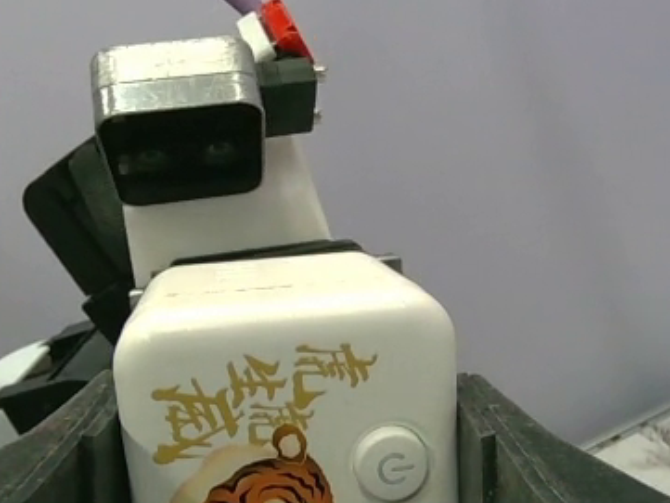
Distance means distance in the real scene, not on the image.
A straight line from the point at (201, 377) to the point at (257, 84) would be 0.097 m long.
From where the picture was taken, the point at (166, 277) is about 0.149 m away.
From the camera's viewpoint, the farther of the point at (257, 84) and the point at (505, 138) is the point at (505, 138).
